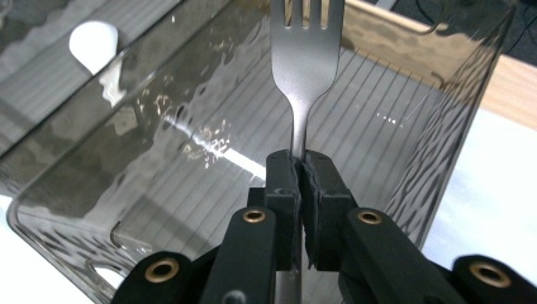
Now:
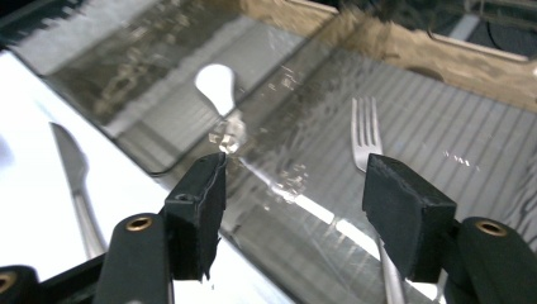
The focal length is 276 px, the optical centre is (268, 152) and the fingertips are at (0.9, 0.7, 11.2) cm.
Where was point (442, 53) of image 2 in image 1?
[351, 19]
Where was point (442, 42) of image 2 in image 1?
[350, 6]
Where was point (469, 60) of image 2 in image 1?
[373, 26]
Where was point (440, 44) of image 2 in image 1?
[350, 9]
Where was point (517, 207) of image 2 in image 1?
[403, 184]
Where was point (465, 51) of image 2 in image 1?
[370, 17]
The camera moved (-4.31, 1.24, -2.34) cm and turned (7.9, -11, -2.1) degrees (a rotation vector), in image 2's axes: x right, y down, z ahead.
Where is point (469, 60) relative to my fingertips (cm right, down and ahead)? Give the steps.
In image 1: (373, 26)
Lens distortion: small
Corrected for the turn = (373, 26) rotated by (-7.9, 11, 2.1) degrees = (436, 65)
Parallax in x = 436 - 469 = -33 px
Pixels from centre = 436 - 268 = 168 px
Depth = (focal length · move right - pixels from centre · move ahead) / parallax = (276 · (-4.31) - 168 · (-2.34)) / (-33) = (-1189.56 - (-393.12)) / (-33) = -796.44 / (-33) = 24.1 cm
Right of the camera ≈ 17.7 cm
Down from the camera ≈ -8.2 cm
Offset = (right, down, depth) - fingertips = (17.7, -8.2, 24.1) - (0.9, 0.7, 11.2) = (16.8, -8.9, 12.9) cm
Would the fingertips close on that exact spot? no
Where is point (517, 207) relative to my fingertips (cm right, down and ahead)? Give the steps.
In image 1: (403, 184)
Lens distortion: small
Corrected for the turn = (403, 184) rotated by (-7.9, 11, 2.1) degrees = (480, 237)
Parallax in x = 480 - 517 = -37 px
Pixels from centre = 480 - 268 = 212 px
Depth = (focal length · move right - pixels from centre · move ahead) / parallax = (276 · (-4.31) - 212 · (-2.34)) / (-37) = (-1189.56 - (-496.08)) / (-37) = -693.48 / (-37) = 18.7 cm
Right of the camera = (x - centre x) · depth / focal length = (517 - 268) · 18.7 / 276 = 16.9 cm
Down from the camera = (y - centre y) · depth / focal length = (207 - 152) · 18.7 / 276 = 3.7 cm
Offset = (right, down, depth) - fingertips = (16.9, 3.7, 18.7) - (0.9, 0.7, 11.2) = (16.0, 3.0, 7.5) cm
Would the fingertips close on that exact spot? no
